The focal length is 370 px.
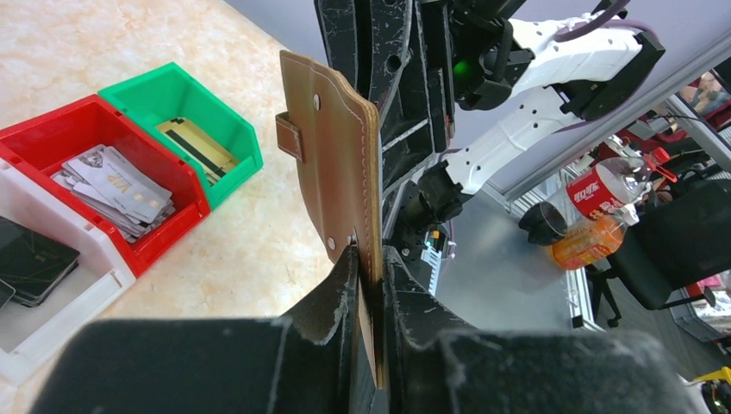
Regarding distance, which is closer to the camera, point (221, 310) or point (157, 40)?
point (221, 310)

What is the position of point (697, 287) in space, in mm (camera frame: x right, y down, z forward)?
(2249, 555, 2536)

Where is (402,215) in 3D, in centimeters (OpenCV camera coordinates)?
(5.9, 1.5, 70.2)

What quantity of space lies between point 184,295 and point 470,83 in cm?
38.9

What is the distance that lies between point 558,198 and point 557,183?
0.241m

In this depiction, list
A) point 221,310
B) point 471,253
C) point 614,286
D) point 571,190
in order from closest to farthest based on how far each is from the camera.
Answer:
point 221,310
point 471,253
point 571,190
point 614,286

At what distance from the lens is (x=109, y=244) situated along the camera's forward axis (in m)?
0.358

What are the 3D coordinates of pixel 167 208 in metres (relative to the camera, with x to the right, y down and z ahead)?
(-0.255, 0.002, 0.463)

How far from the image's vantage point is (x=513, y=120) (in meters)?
0.543

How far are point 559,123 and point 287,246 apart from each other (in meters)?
0.422

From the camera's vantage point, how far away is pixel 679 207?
8.029 ft

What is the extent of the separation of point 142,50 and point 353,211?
0.639 m

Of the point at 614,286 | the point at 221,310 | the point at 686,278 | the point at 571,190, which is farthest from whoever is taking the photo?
the point at 614,286

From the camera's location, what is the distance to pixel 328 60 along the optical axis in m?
0.206

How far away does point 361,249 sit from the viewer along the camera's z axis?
13.6 cm

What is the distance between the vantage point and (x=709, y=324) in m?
3.204

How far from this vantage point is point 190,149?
0.525 meters

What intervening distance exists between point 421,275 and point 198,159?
408mm

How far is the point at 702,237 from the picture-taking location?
2.303 metres

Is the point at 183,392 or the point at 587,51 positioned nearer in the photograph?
the point at 183,392

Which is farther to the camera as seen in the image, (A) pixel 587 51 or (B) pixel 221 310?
(B) pixel 221 310

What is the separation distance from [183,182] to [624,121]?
84.9cm

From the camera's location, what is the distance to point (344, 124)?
0.124 m
